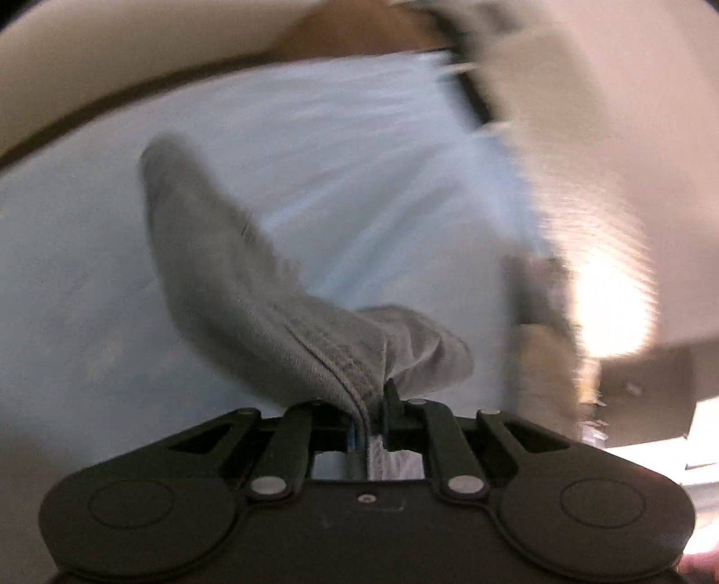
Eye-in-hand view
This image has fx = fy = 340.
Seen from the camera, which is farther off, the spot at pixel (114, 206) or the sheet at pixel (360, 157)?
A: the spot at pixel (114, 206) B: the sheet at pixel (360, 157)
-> B
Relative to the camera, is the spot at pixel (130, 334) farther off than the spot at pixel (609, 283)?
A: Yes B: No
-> B
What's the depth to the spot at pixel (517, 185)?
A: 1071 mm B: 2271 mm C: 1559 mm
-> A
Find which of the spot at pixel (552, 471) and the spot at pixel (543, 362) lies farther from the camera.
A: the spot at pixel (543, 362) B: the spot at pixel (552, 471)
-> A
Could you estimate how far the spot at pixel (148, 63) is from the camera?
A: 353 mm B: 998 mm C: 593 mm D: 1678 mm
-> C
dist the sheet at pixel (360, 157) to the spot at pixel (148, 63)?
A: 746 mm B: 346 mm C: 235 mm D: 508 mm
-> A
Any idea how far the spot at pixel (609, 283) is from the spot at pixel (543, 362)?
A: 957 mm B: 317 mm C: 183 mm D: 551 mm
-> A
